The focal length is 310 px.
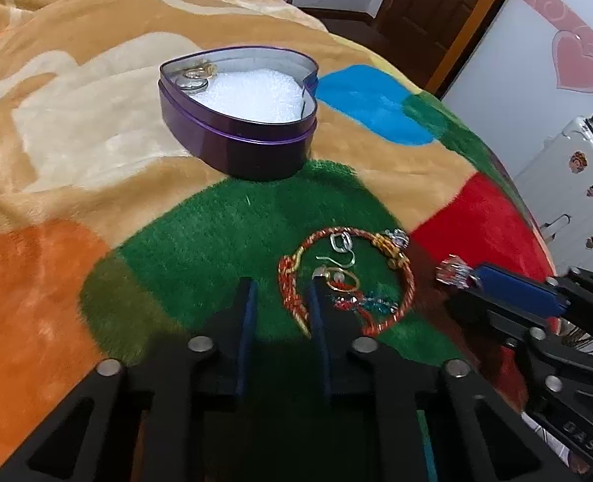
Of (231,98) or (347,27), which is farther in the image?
(347,27)

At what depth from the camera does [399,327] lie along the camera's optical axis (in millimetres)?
130

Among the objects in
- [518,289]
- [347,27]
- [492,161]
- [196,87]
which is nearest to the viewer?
[518,289]

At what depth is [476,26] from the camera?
2.340ft

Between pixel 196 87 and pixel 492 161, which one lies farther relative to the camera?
pixel 492 161

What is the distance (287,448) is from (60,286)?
111mm

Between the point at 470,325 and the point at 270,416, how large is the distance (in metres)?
0.103

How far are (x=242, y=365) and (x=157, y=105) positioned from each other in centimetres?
16.7

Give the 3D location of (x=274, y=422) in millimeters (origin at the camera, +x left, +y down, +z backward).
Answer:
(7, 67, -98)

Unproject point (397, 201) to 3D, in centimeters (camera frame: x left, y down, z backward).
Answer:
(-5.6, -2.1, -16.0)

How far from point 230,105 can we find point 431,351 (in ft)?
0.531

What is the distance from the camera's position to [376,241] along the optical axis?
148mm

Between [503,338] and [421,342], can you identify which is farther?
[421,342]

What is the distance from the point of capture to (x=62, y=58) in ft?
0.497

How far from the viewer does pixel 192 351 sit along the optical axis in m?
0.076

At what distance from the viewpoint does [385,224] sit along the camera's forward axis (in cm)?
15.4

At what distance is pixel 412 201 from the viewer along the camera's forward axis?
16.2 centimetres

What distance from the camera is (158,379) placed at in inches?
2.60

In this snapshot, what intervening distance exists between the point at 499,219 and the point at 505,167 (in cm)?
101.2

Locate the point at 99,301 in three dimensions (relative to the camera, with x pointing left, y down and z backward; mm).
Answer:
(78, 26, -102)

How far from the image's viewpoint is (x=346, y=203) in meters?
0.154

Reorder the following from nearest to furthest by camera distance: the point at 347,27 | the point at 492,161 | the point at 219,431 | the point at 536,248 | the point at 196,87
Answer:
the point at 219,431 → the point at 196,87 → the point at 536,248 → the point at 492,161 → the point at 347,27

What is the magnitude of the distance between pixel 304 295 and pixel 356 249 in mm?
36
